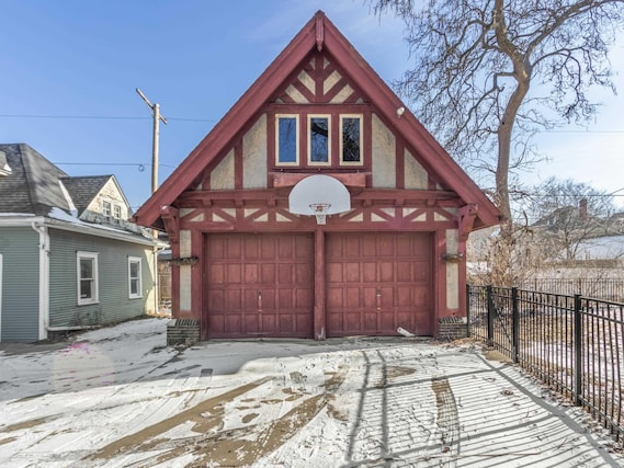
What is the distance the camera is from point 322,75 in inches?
324

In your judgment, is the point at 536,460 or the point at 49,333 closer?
the point at 536,460

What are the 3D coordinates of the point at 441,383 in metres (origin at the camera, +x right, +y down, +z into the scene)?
(1.80, 2.07, 5.13)

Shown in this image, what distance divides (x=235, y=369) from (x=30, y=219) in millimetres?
7298

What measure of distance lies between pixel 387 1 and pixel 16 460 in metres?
13.9

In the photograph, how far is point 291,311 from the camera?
8.36 m

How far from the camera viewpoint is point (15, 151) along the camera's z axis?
12.9 meters

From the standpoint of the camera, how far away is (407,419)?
158 inches

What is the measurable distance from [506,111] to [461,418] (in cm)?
1487

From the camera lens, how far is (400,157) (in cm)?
811

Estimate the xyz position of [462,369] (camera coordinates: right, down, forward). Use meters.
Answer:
(2.32, 2.10, 5.70)

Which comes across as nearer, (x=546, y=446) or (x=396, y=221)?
(x=546, y=446)

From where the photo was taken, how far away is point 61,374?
20.4ft

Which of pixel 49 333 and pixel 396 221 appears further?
pixel 49 333

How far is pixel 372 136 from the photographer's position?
812 cm

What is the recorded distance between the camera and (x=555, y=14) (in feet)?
42.3

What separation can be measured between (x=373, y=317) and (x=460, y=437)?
4.78m

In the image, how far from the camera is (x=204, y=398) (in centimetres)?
484

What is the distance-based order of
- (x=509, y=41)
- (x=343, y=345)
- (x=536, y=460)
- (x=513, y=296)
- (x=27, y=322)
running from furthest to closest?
(x=509, y=41)
(x=27, y=322)
(x=343, y=345)
(x=513, y=296)
(x=536, y=460)

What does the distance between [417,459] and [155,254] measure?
1538 cm

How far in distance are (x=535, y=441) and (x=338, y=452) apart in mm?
1862

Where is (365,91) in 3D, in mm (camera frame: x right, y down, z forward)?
(1129, -2986, 7784)

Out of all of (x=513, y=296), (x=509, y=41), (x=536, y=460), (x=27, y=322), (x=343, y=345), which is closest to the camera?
(x=536, y=460)
